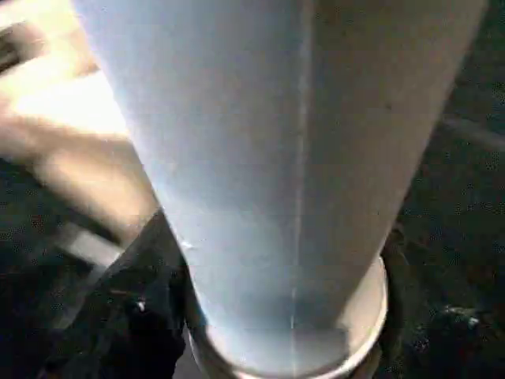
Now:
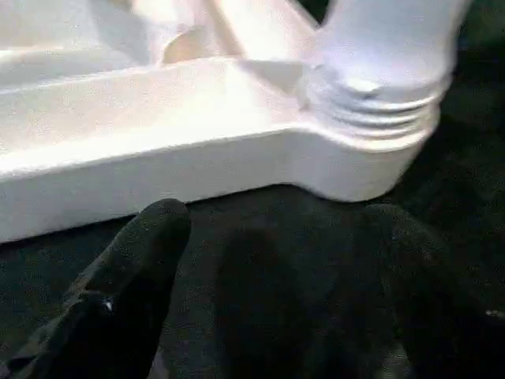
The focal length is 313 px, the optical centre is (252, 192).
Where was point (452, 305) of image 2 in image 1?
on the gripper
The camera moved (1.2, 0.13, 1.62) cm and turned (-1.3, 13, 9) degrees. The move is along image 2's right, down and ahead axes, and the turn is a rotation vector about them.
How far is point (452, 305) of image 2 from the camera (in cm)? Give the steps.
Same point in image 1: it moves with the camera, so can't triangulate
Depth by eye ≈ 6.6 cm
